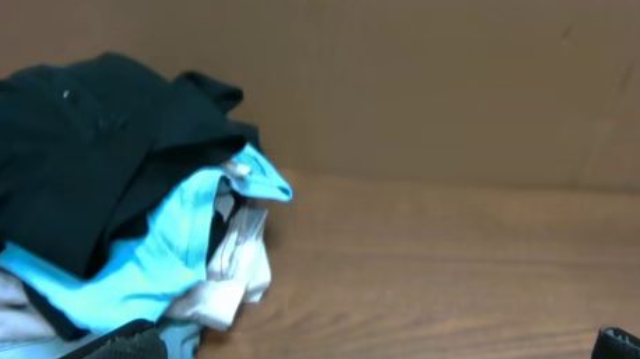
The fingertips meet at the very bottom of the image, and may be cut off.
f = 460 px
How far left or right should I steer the arm to line up with the black cloth located at [62, 157], in cm? Round it. Tell me briefly.
=> Just about 23 centimetres to the left.
Going 10 centimetres along the direction the fingers point: short of the black cloth located at [62, 157] still? Return a boolean.
=> true
